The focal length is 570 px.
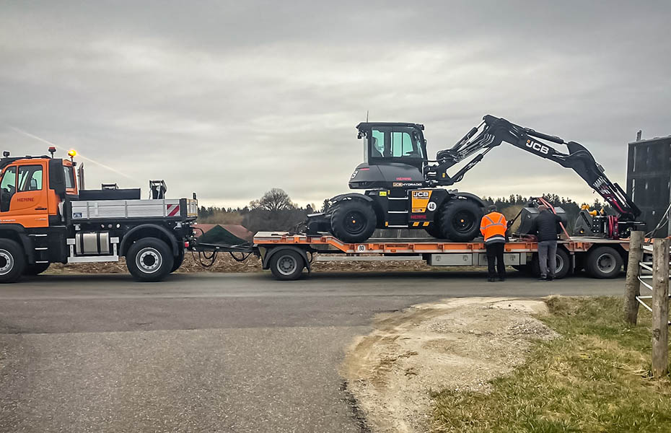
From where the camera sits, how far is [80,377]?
6209 mm

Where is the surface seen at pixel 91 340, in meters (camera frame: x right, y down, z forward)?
(-3.28, 1.68, 7.75)

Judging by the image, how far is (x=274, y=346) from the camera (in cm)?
740

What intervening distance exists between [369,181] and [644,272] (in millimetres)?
8827

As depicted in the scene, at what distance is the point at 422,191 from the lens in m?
15.5

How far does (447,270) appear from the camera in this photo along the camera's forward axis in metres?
17.5

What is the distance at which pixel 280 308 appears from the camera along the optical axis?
1012cm

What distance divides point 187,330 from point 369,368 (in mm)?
3175

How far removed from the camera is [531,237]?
15730 mm

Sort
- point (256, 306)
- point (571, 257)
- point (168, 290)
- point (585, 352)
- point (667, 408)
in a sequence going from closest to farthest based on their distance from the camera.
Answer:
point (667, 408) → point (585, 352) → point (256, 306) → point (168, 290) → point (571, 257)

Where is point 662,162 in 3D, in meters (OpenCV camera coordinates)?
(9.08, -1.49, 15.71)

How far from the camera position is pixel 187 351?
23.6 feet

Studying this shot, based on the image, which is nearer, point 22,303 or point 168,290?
point 22,303

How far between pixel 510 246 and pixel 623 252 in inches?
129

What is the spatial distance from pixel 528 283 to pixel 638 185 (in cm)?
548

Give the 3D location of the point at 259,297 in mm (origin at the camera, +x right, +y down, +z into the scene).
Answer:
(-1510, 1615, 11375)

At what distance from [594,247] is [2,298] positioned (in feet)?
46.6

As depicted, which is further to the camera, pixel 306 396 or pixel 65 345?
pixel 65 345

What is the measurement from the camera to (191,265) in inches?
741

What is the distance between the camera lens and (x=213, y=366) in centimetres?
654

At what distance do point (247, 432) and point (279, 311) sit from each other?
508 centimetres

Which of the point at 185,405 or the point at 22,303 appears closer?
the point at 185,405

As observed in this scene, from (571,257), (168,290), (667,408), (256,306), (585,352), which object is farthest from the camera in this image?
(571,257)
